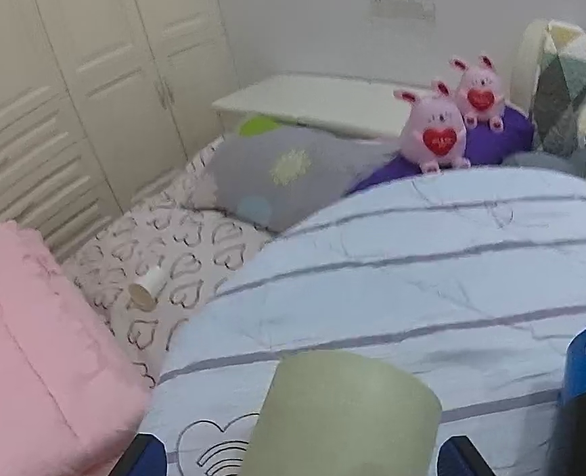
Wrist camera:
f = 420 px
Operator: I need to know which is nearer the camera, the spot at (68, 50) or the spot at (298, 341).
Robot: The spot at (298, 341)
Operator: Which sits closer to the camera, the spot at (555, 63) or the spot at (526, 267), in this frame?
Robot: The spot at (526, 267)
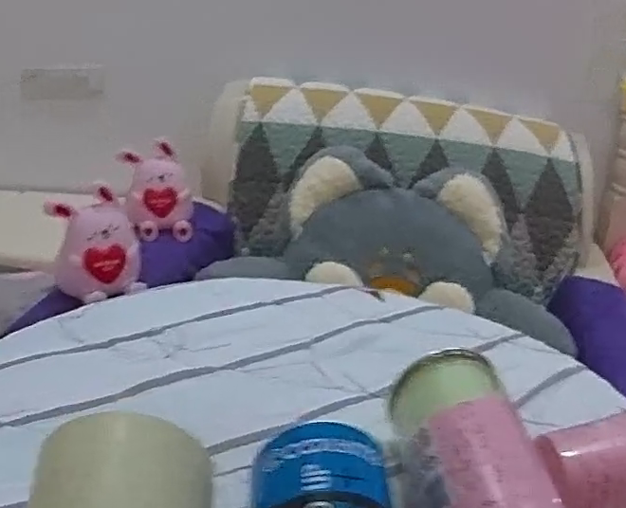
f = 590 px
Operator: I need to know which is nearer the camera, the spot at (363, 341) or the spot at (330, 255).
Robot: The spot at (363, 341)
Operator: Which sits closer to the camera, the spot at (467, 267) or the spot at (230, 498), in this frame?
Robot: The spot at (230, 498)
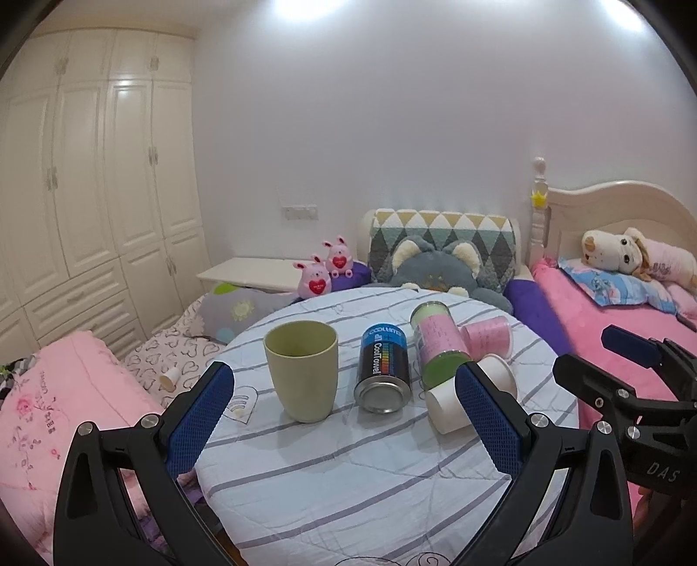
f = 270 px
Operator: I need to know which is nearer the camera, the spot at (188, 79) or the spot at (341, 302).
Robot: The spot at (341, 302)
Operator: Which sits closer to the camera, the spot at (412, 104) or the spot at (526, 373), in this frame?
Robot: The spot at (526, 373)
